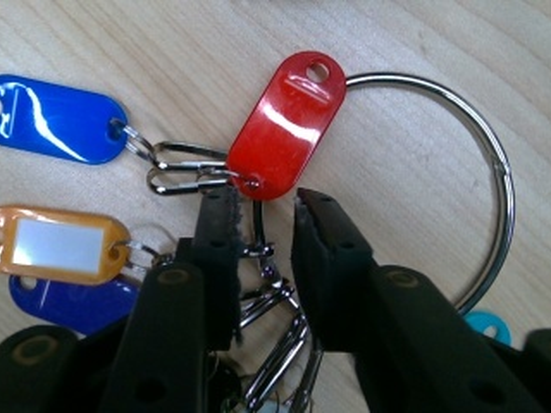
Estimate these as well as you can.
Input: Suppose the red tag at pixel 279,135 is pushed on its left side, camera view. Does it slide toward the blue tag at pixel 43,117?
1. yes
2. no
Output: 2.
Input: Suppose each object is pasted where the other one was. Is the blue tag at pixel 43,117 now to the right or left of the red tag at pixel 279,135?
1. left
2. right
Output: 2.
